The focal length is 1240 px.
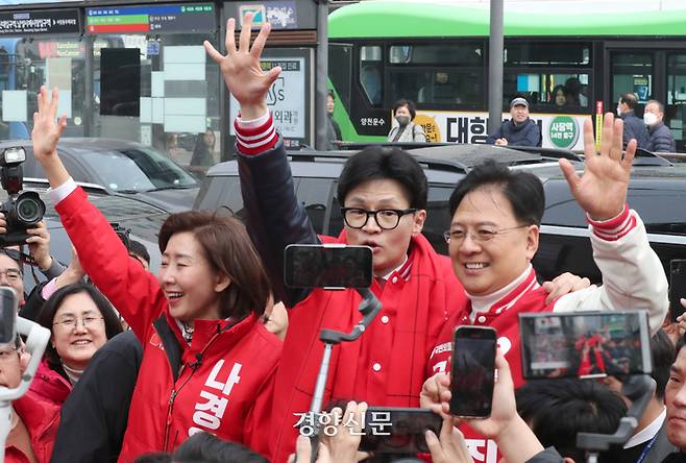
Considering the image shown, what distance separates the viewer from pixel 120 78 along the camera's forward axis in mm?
17297

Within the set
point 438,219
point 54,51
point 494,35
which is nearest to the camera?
point 438,219

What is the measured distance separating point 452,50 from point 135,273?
17047 millimetres

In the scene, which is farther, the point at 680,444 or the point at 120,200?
the point at 120,200

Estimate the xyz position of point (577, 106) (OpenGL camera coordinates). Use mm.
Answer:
(3623, 1929, -19156)

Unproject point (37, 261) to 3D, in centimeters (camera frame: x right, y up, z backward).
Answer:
(-131, -13, -528)

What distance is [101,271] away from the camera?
3822 millimetres

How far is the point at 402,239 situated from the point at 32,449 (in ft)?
4.45

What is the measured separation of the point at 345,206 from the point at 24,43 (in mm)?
15571

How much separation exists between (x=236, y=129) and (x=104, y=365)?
3.56 ft

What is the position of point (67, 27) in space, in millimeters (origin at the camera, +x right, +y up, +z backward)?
(-3872, 2862, -17375)

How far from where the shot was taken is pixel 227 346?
3.67 metres

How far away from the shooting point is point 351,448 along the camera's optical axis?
2443 mm

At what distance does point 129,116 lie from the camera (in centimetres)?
1727

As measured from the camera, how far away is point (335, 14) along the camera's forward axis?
71.7 feet

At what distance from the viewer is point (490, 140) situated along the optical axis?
14.2 metres

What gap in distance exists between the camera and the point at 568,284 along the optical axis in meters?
3.38

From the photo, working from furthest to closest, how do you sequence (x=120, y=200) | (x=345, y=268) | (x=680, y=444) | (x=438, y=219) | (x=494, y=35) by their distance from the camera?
(x=494, y=35), (x=120, y=200), (x=438, y=219), (x=680, y=444), (x=345, y=268)

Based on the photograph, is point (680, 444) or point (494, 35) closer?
point (680, 444)

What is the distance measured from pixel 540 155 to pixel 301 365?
5.61 meters

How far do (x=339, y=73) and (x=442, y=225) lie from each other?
1453cm

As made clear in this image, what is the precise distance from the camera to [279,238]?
3.31 meters

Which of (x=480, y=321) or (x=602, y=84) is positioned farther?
(x=602, y=84)
